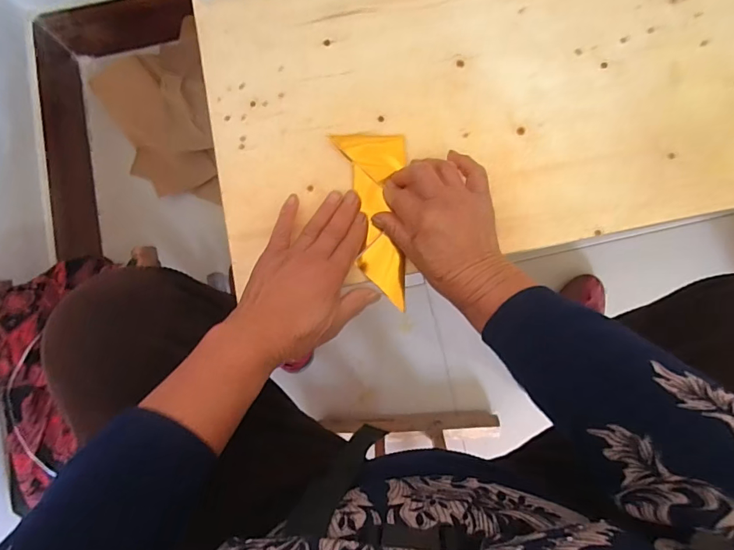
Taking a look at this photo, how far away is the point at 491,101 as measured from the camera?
0.439 m

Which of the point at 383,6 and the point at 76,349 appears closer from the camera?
the point at 76,349

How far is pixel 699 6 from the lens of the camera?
44.1 centimetres

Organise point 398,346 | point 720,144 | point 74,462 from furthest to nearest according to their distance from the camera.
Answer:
point 398,346, point 720,144, point 74,462

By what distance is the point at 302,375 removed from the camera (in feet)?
2.667

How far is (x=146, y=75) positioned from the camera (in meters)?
0.867

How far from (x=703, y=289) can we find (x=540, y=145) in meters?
0.201

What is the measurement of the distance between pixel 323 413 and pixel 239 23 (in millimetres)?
616

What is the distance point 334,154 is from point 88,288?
248 millimetres

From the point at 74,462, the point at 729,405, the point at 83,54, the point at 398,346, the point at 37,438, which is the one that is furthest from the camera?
the point at 83,54

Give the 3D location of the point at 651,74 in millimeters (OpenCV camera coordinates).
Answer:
(282, -198, 437)

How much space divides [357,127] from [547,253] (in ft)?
1.656

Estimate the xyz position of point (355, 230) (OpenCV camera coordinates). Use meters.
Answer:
(-0.011, -0.041, 0.407)

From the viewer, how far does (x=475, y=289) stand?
0.353 m

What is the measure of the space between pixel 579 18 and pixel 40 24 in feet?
2.987

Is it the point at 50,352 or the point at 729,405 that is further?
the point at 50,352

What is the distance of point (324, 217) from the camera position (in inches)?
16.03

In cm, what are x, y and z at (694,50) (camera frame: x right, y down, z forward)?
(32.5, -22.3, 43.8)

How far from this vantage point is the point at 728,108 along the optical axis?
427 millimetres

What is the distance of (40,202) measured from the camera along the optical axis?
28.72 inches

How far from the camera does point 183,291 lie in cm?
40.5

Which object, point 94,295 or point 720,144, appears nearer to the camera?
point 94,295

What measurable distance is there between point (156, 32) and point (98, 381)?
0.815 meters
